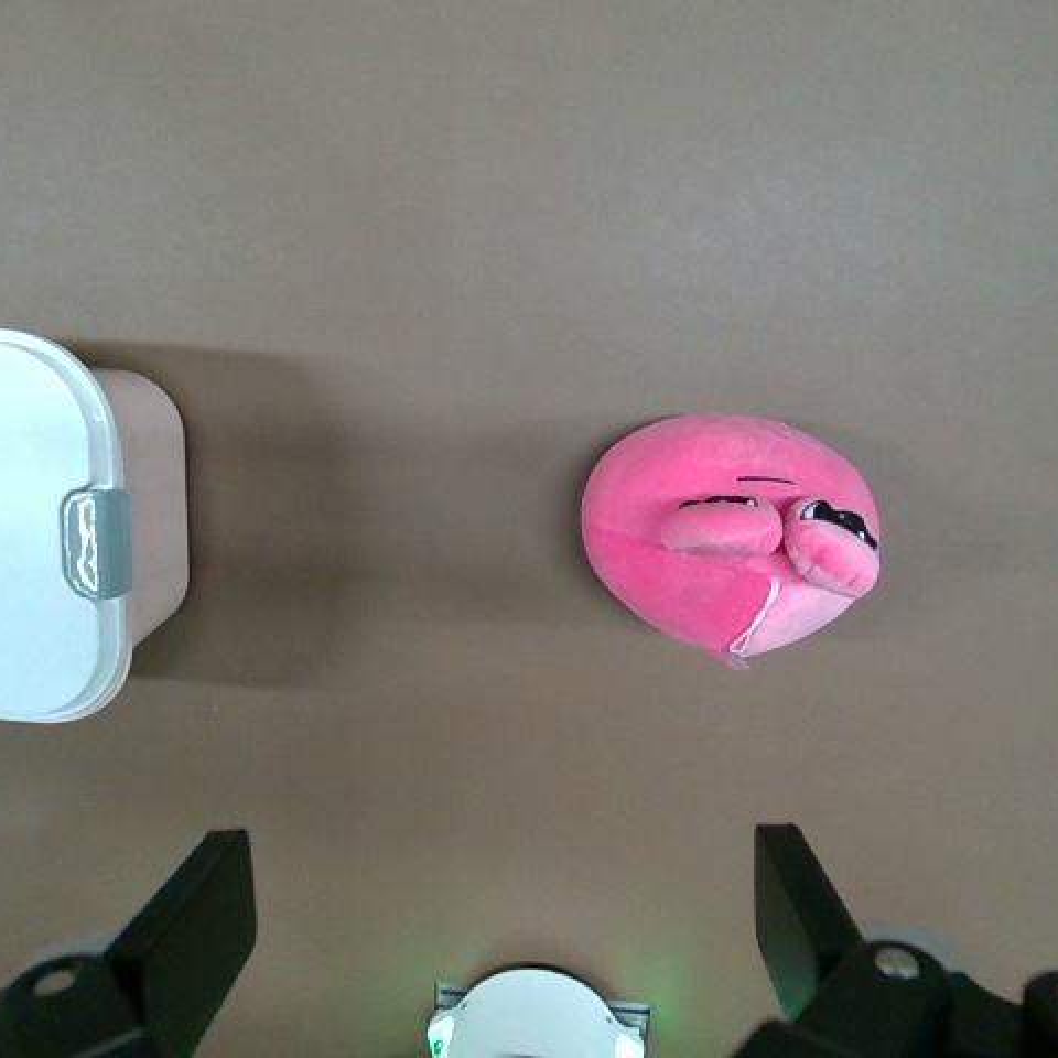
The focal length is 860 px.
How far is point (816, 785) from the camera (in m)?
0.667
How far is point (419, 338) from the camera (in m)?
0.608
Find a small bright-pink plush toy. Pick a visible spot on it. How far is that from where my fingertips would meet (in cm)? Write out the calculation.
Where the fingertips would meet: at (504, 843), depth ≈ 16.4 cm
Small bright-pink plush toy: at (728, 527), depth ≈ 43.2 cm
Ahead = object depth − fingertip depth = 43.2 − 16.4 = 26.8 cm
Right of the fingertips ≈ 9.5 cm
Down from the fingertips ≈ -6.2 cm
Total distance = √(ahead² + right² + down²) = √(26.8² + 9.5² + (-6.2)²) = 29.1 cm
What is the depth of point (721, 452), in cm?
50.4
